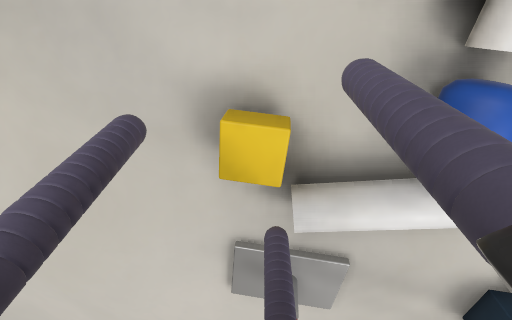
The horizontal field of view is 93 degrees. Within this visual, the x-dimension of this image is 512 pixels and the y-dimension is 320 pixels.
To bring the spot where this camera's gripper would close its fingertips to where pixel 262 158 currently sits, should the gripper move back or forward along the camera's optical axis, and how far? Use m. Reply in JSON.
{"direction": "forward", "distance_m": 0.038}

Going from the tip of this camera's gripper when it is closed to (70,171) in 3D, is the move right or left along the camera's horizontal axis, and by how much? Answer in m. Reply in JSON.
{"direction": "left", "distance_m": 0.062}

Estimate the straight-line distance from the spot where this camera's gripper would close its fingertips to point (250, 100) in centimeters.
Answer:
7.4

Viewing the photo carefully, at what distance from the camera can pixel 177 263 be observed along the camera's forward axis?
316mm

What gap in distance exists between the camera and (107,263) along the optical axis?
333mm

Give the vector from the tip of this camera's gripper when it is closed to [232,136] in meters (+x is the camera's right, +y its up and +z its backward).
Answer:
(-0.015, 0.013, -0.032)

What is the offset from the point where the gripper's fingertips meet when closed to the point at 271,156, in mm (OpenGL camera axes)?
(13, -1, -36)

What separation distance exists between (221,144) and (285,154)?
0.047m

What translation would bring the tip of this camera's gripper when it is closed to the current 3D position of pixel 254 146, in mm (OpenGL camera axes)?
(0, 6, -34)

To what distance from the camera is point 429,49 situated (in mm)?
168

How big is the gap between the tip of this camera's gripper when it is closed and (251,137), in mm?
33

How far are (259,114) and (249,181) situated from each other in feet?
0.172

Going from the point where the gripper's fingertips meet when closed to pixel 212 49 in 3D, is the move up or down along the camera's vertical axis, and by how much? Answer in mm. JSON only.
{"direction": "up", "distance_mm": 80}

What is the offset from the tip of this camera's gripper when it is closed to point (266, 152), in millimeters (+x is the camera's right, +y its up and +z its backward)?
(9, 2, -35)

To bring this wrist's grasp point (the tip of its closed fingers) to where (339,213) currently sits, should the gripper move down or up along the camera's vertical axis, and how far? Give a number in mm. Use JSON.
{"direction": "down", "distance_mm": 46}

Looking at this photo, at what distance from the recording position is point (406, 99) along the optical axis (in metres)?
0.066

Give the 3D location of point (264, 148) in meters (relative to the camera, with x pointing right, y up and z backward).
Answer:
(0.006, 0.008, -0.174)

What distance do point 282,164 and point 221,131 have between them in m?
0.050

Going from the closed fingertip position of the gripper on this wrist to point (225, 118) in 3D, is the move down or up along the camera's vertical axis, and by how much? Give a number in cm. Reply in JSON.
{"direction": "up", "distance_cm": 2.6}

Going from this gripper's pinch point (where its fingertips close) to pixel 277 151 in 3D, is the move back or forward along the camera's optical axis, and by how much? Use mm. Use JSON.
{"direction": "forward", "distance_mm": 34}
